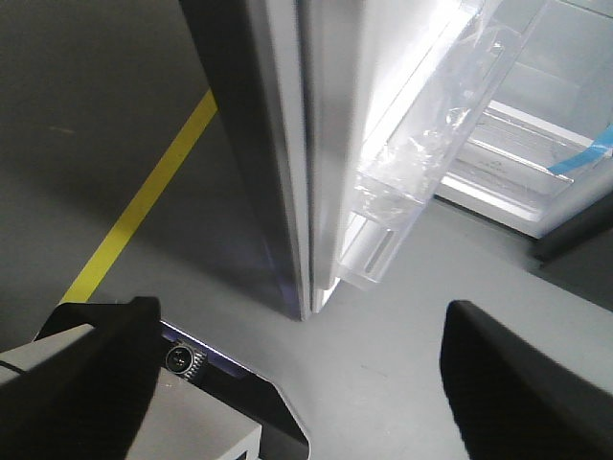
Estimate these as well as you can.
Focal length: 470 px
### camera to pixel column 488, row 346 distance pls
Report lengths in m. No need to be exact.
Close to 0.09 metres.

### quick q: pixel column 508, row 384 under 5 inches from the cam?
yes

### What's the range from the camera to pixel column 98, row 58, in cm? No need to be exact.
Close to 137 centimetres.

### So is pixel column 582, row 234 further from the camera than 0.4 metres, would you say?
yes

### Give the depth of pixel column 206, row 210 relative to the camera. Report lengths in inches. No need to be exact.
Roughly 46 inches from the viewpoint.

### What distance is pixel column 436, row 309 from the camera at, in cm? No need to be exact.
Approximately 106 centimetres.

